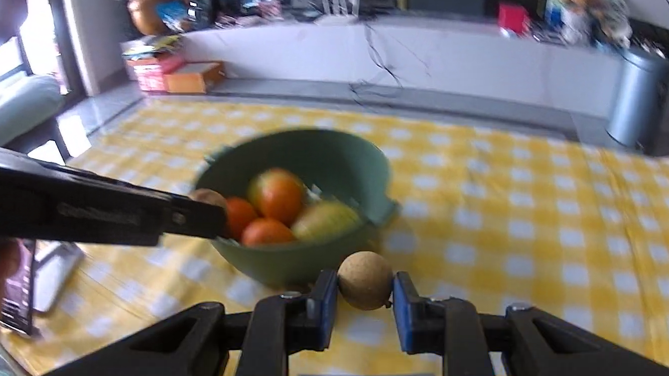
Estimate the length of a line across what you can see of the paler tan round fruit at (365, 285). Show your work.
Real span ≈ 2.2 cm
Opposite edges: (365, 251), (365, 309)
Span in the image = 309 - 251 = 58 px
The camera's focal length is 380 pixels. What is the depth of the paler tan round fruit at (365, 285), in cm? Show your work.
Distance = focal length × real span / span in the image = 380 × 2.2 / 58 = 14.4 cm
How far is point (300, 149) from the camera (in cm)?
43.4
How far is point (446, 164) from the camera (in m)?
0.50
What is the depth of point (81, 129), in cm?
175.5
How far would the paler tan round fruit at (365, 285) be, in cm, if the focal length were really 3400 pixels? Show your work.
Distance = focal length × real span / span in the image = 3400 × 2.2 / 58 = 129.0 cm
